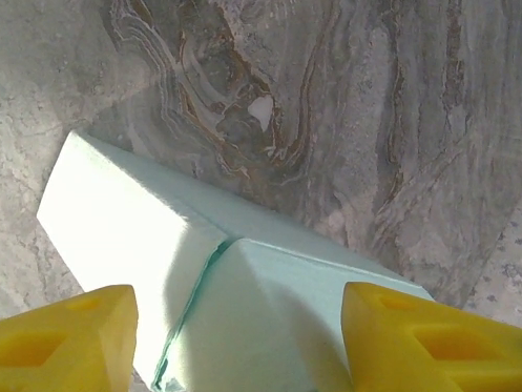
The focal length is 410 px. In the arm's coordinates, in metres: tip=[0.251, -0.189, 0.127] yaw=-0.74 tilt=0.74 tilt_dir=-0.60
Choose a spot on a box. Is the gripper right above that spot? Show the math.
Box: at (204, 264)
Spot straight below the gripper: (212, 286)
Offset right in the image ≈ 0.003 m
Offset up in the image ≈ 0.001 m
Image right, in the arm's axes = (cos(yaw), sin(yaw)) = (cos(-0.74), sin(-0.74)) = (0.738, -0.674)
Image up, in the arm's axes = (-sin(yaw), cos(yaw)) = (0.674, 0.738)
Move = offset right × image right + offset up × image up = 0.003 × (0.738, -0.674) + 0.001 × (0.674, 0.738) = (0.003, -0.001) m
New position = tip + move = (0.251, -0.189) + (0.003, -0.001) = (0.254, -0.190) m
Distance to move = √(0.003² + (-0.001)²) = 0.003 m
Lined up (within 0.02 m)? 0.003 < 0.02, so yes
